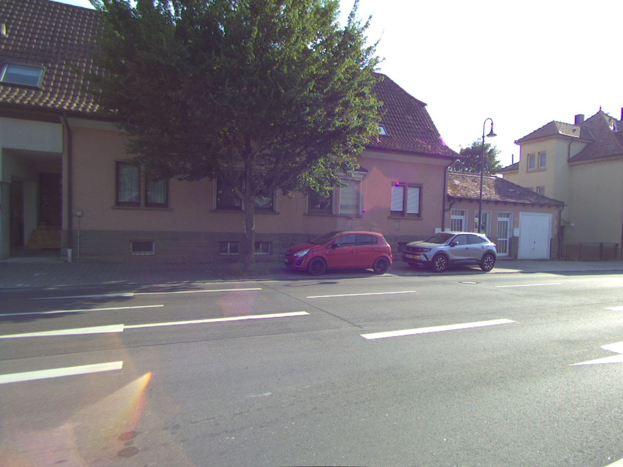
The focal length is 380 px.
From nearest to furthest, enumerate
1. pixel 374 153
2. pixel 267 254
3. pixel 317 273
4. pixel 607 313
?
1. pixel 607 313
2. pixel 317 273
3. pixel 267 254
4. pixel 374 153

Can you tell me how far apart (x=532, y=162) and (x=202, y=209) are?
80.8ft

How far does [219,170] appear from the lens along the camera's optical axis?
12295 millimetres

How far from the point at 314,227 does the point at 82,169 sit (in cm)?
870

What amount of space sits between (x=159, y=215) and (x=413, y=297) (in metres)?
10.1

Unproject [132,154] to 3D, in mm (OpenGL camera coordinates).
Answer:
(-5315, 2264, -11681)

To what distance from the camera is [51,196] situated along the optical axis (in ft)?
54.0

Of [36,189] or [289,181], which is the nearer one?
[289,181]

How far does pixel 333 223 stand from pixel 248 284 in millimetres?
7061

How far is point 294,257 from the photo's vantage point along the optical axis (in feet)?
42.3

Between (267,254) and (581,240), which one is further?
(581,240)

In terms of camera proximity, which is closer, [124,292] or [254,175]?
[124,292]

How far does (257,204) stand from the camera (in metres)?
15.5

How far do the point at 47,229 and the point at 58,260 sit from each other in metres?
4.11

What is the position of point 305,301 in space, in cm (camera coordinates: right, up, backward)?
(-12, -137, -800)

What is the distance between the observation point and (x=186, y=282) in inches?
408

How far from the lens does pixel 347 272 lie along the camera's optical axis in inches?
518

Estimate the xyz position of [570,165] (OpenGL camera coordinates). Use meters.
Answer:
(18.59, 4.70, -26.80)

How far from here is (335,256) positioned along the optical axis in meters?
13.2

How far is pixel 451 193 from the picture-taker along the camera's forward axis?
61.8ft

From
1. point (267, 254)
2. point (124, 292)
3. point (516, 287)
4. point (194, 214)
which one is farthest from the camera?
point (267, 254)

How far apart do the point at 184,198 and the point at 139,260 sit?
106 inches

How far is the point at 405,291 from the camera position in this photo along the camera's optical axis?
9.34 metres
